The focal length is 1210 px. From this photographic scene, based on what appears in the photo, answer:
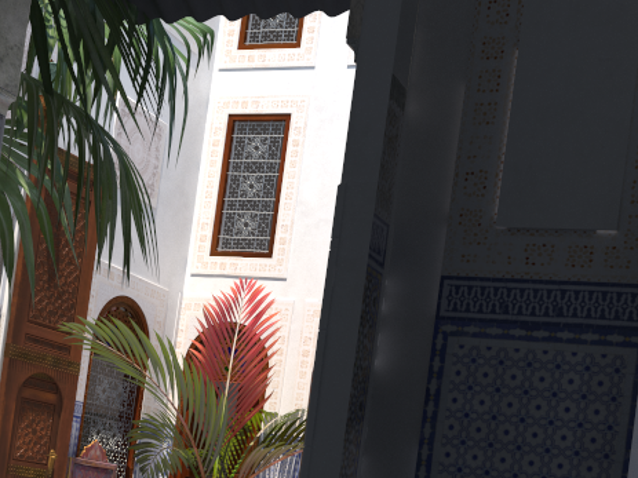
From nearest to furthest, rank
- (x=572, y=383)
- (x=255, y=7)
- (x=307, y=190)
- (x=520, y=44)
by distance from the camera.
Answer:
1. (x=572, y=383)
2. (x=520, y=44)
3. (x=255, y=7)
4. (x=307, y=190)

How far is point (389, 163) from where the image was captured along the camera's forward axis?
8.80ft

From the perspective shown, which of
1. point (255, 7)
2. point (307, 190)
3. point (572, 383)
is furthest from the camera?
point (307, 190)

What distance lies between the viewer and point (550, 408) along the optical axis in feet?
7.99

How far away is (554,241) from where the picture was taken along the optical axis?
253 cm

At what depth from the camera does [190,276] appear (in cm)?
837

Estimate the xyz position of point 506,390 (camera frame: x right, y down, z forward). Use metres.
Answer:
(0.39, 0.31, 2.48)

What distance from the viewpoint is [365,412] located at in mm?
2603

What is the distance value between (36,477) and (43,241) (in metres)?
1.31

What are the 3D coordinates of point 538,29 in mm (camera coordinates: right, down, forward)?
(462, -428, 2667)

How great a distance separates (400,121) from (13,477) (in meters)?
4.56

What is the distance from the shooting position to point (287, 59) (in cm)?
849

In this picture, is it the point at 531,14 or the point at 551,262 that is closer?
the point at 551,262

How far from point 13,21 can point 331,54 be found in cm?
528

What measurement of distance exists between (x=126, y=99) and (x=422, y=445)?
1.64m

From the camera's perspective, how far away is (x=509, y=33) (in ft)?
8.85

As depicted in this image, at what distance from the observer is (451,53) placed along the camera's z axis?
276cm

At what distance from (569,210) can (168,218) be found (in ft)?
19.2

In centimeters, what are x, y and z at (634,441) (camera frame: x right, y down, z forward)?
(59, 37, 223)

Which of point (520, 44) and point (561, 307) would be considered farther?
point (520, 44)

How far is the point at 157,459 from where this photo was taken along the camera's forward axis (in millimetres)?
7730

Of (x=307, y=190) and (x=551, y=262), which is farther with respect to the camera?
(x=307, y=190)

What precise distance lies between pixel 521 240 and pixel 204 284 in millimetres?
5880
